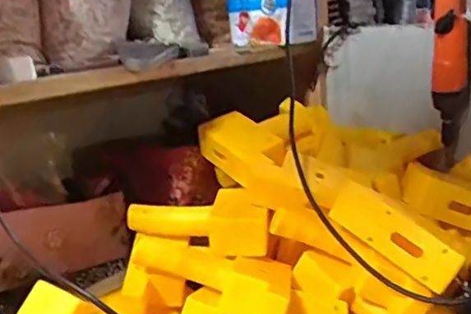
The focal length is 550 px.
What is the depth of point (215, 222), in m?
0.580
